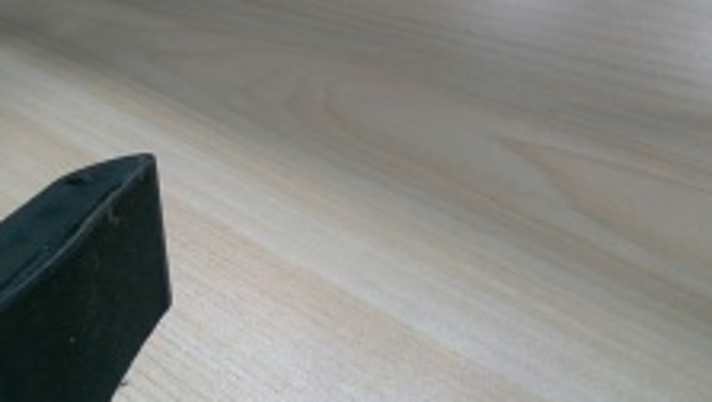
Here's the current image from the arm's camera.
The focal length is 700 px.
(1) At what distance from the camera does the surface at x=161, y=81 appear?
a) 36.5 centimetres
b) 51.6 centimetres
Solution: a
(2) Tell me which of the surface at x=439, y=186 and the surface at x=209, y=135 is more distant from the lens.
a) the surface at x=209, y=135
b) the surface at x=439, y=186
Solution: a
(3) I'd like the distance from the camera to the surface at x=384, y=224.
a) 46.6 centimetres
b) 25.9 centimetres
Solution: b
(4) Compute the depth of the surface at x=547, y=55 in camera coordinates.
a) 98.8 centimetres
b) 47.0 centimetres
c) 68.2 centimetres
d) 32.4 centimetres
Solution: d
(5) Now find how far the surface at x=547, y=55 is from the surface at x=589, y=349.
a) 16.6 centimetres
b) 108.2 centimetres
c) 57.9 centimetres
d) 31.0 centimetres
Solution: a
(6) What distance is the surface at x=470, y=384 from the camera at?
a) 60.7 centimetres
b) 11.9 centimetres
c) 35.2 centimetres
d) 20.5 centimetres
Solution: d
(7) please estimate depth for the surface at x=589, y=349
a) 45.1 centimetres
b) 20.6 centimetres
Solution: b
